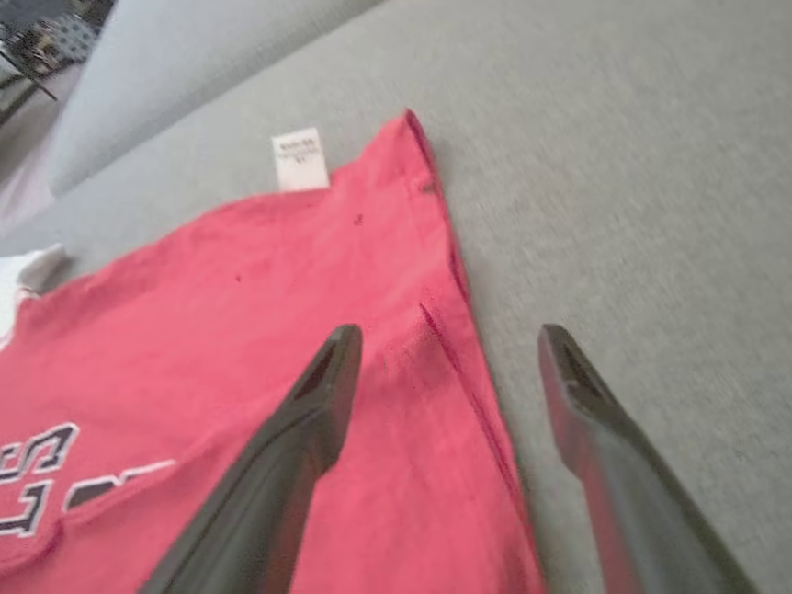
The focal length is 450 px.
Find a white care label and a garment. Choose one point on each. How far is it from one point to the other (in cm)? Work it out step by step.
White care label: at (301, 168), depth ~ 25.1 cm
Garment: at (64, 449), depth ~ 23.4 cm
Offset in the image plane ~ 19.4 cm
Depth offset = 25.1 - 23.4 = 1.7 cm
Total distance = sqrt(offset in the image plane**2 + depth offset**2) = sqrt(19.4**2 + 1.7**2) = 19.5 cm
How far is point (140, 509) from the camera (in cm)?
19.9
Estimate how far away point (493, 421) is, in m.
0.166
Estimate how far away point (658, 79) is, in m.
0.213
